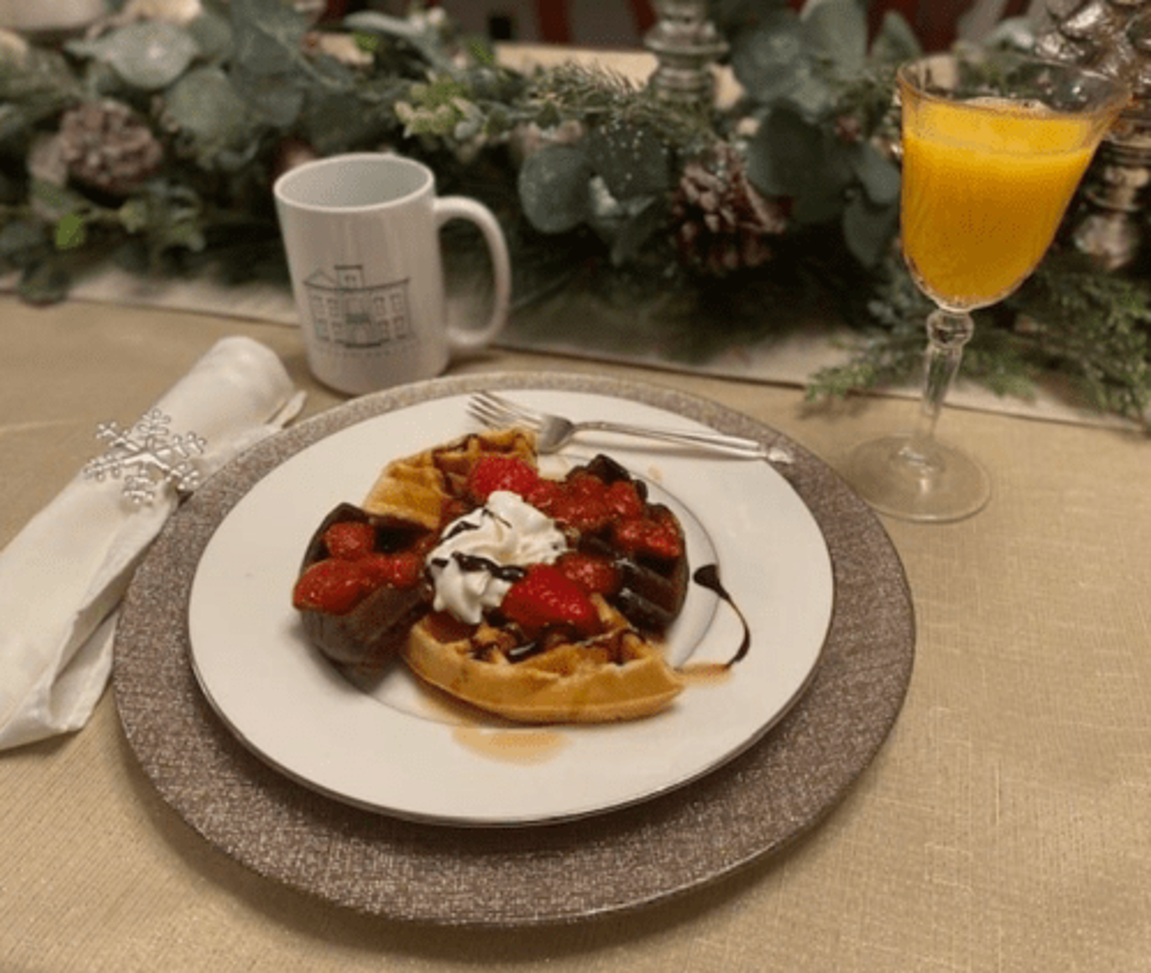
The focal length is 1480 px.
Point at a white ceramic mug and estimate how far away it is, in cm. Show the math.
Location: (379, 268)
Edge pixels: (337, 157), (418, 379)
Apparent span = sqrt((418 - 337)^2 + (379 - 157)^2) = 236 px
Physical span ≈ 12.6 cm
Distance = focal length * physical span / apparent span = 1480 * 12.6 / 236 = 79.0 cm
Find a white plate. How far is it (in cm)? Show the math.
Location: (494, 755)
Edge pixels: (194, 658), (831, 607)
Apparent span = sqrt((831 - 194)^2 + (658 - 607)^2) = 639 px
Physical span ≈ 25.1 cm
Distance = focal length * physical span / apparent span = 1480 * 25.1 / 639 = 58.1 cm
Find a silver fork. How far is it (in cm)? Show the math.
Location: (566, 430)
Edge pixels: (469, 411), (790, 457)
Apparent span = sqrt((790 - 469)^2 + (457 - 411)^2) = 324 px
Physical span ≈ 15.8 cm
Distance = focal length * physical span / apparent span = 1480 * 15.8 / 324 = 72.2 cm
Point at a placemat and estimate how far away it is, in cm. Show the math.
Location: (529, 851)
Edge pixels: (134, 748), (903, 699)
Apparent span = sqrt((903 - 134)^2 + (748 - 699)^2) = 771 px
Physical span ≈ 28.5 cm
Distance = focal length * physical span / apparent span = 1480 * 28.5 / 771 = 54.7 cm
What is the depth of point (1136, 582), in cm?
67.6
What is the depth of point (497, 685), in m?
0.57
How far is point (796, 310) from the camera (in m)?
0.89
